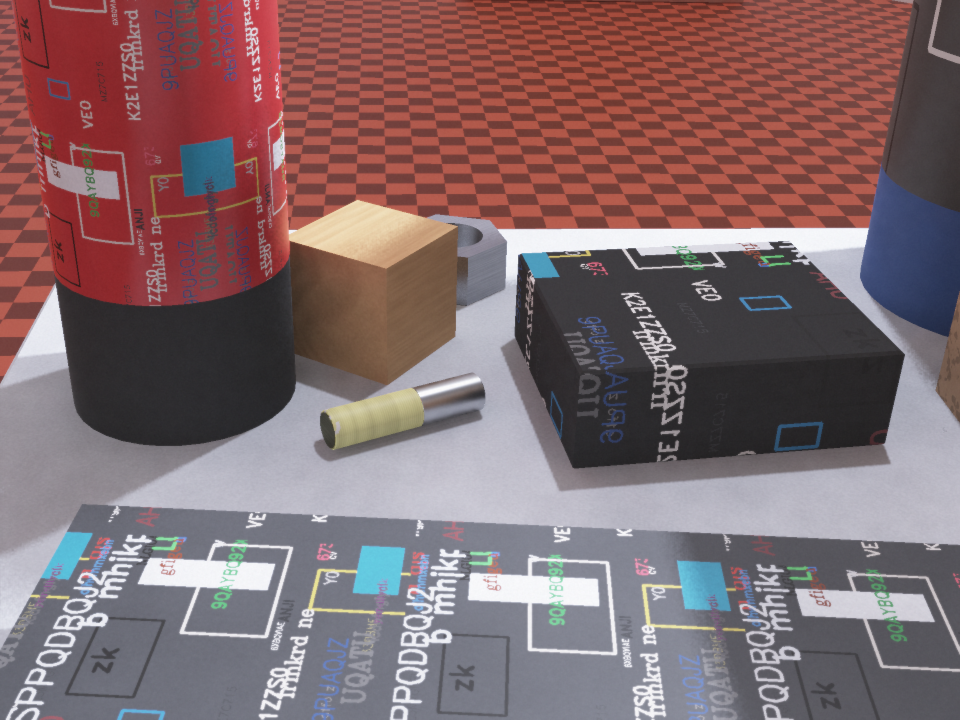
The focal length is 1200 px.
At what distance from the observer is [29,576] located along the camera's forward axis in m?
0.261

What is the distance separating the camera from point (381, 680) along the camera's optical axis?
204 millimetres

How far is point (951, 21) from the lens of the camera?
345 mm

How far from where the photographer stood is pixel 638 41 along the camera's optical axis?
10.363 ft

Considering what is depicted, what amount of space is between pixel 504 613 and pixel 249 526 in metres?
0.056

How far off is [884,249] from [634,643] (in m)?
0.221

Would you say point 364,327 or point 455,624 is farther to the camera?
point 364,327

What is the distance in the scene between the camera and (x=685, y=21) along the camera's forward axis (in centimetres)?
337.6

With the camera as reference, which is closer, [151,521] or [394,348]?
[151,521]

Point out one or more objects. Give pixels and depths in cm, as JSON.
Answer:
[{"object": "box", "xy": [700, 353], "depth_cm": 30.0}, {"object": "battery", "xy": [401, 410], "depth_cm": 31.1}]

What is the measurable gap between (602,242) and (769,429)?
141mm

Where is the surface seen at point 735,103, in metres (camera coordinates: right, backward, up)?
(0.571, -2.687, 0.573)

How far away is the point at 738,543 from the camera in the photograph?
0.240m

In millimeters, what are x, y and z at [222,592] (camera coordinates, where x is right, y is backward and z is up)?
(-48, -223, -43)

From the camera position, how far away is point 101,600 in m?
0.220

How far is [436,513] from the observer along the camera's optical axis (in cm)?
28.6

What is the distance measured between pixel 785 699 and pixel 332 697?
0.076m
